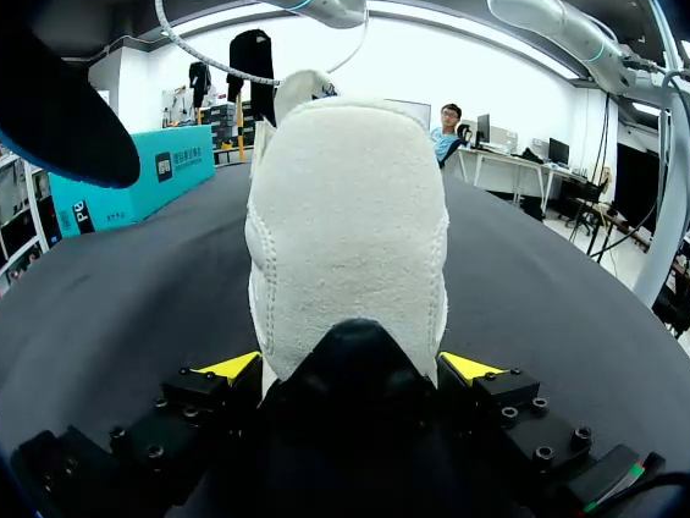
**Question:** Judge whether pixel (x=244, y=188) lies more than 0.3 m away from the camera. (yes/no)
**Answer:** yes

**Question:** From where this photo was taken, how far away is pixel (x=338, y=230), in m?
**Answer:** about 0.068 m

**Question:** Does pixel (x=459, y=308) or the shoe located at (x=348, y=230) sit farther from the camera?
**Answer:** pixel (x=459, y=308)

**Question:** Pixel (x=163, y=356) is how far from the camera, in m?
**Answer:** about 0.122 m

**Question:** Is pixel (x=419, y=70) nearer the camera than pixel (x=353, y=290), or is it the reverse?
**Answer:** pixel (x=353, y=290)

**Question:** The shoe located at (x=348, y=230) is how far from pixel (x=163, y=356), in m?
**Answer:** about 0.143 m

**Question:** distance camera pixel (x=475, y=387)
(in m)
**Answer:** about 0.070 m

